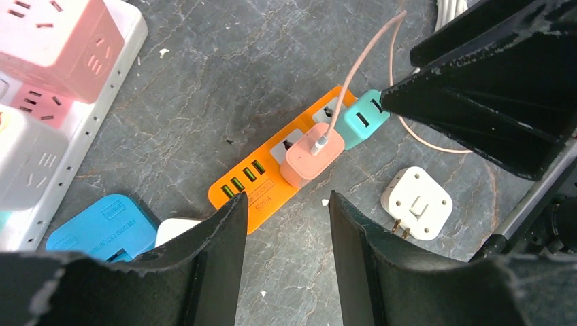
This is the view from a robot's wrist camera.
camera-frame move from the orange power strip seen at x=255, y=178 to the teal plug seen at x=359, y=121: 7.9cm to the right, 4.3cm up and 2.0cm back
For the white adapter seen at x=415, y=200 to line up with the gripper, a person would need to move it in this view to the left.
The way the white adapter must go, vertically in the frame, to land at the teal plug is up.
